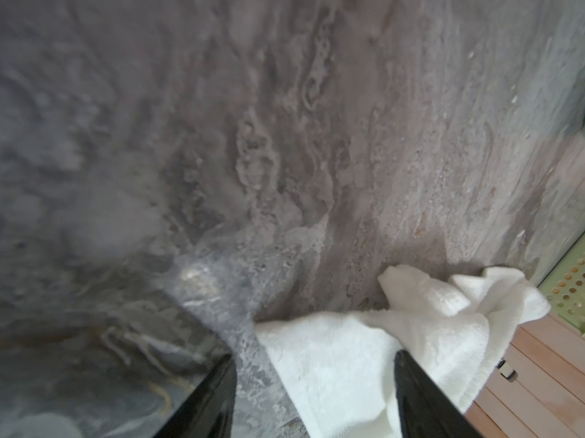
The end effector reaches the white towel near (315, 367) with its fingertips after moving 0.1 cm to the right, 1.1 cm down and 0.8 cm forward.
